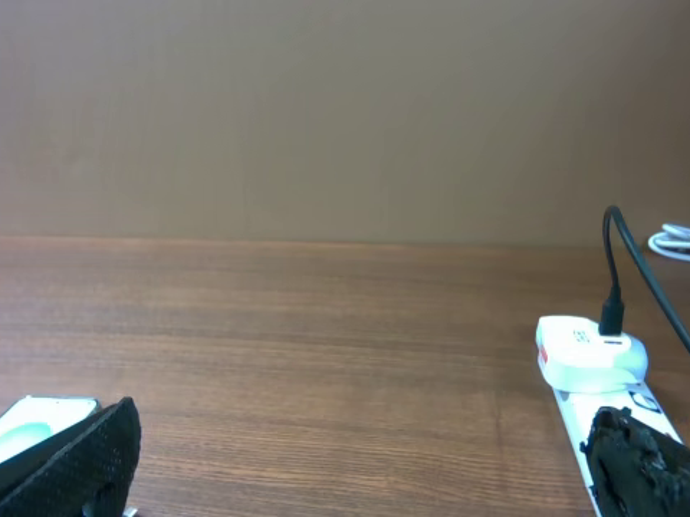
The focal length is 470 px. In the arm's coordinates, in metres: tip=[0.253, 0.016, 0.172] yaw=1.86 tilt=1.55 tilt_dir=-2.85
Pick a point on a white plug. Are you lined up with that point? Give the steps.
White plug: at (591, 364)
Where the gripper would land if lowered straight down: below the image
Gap right in the image ≈ 0.156 m
Gap up in the image ≈ 0.194 m
Image right, in the arm's axes = (cos(yaw), sin(yaw)) = (cos(1.86), sin(1.86)) = (-0.285, 0.958)
Image up, in the arm's axes = (-sin(yaw), cos(yaw)) = (-0.958, -0.285)
Move = gap right × image right + gap up × image up = 0.156 × (-0.285, 0.958) + 0.194 × (-0.958, -0.285) = (-0.230, 0.094) m
Target = tip + move = (0.253, 0.016) + (-0.230, 0.094) = (0.023, 0.110) m
Distance to move = √((-0.230)² + 0.094²) = 0.248 m
Lined up (within 0.02 m)? 0.248 ≥ 0.02, so no
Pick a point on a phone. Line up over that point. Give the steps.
Phone: at (39, 417)
Where the gripper would land if lowered straight down: below the image
Gap right in the image ≈ -0.246 m
Gap up in the image ≈ 0.186 m
Image right, in the arm's axes = (cos(yaw), sin(yaw)) = (cos(1.86), sin(1.86)) = (-0.285, 0.958)
Image up, in the arm's axes = (-sin(yaw), cos(yaw)) = (-0.958, -0.285)
Move = gap right × image right + gap up × image up = -0.246 × (-0.285, 0.958) + 0.186 × (-0.958, -0.285) = (-0.108, -0.289) m
Target = tip + move = (0.253, 0.016) + (-0.108, -0.289) = (0.145, -0.273) m
Distance to move = √((-0.108)² + (-0.289)²) = 0.309 m
Lined up before the move (within 0.02 m)? 0.309 ≥ 0.02, so no
